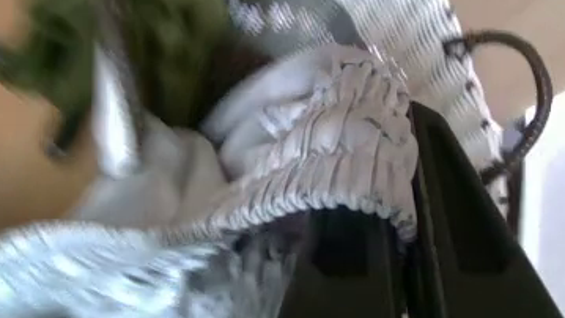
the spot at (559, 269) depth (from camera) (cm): 82.7
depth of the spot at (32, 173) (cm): 73.2
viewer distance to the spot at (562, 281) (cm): 81.4
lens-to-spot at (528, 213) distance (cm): 93.4
